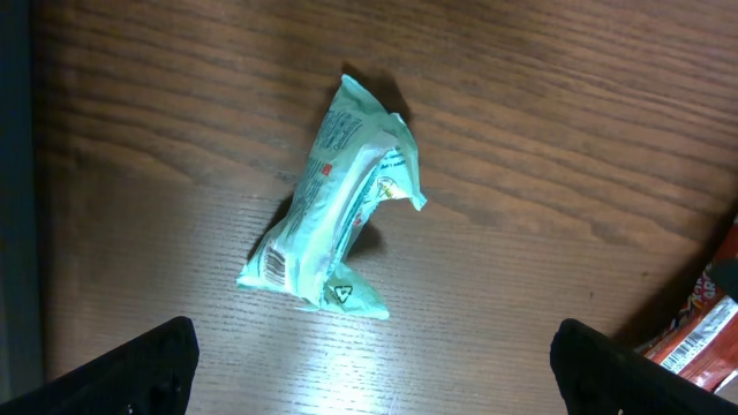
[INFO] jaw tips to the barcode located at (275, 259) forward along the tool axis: 3.2 inches
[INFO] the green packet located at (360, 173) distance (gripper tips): 3.5 inches
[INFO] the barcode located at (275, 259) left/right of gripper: left
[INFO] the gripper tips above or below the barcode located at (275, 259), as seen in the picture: below
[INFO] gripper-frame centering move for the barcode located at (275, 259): left by 1.8 inches / down by 1.2 inches
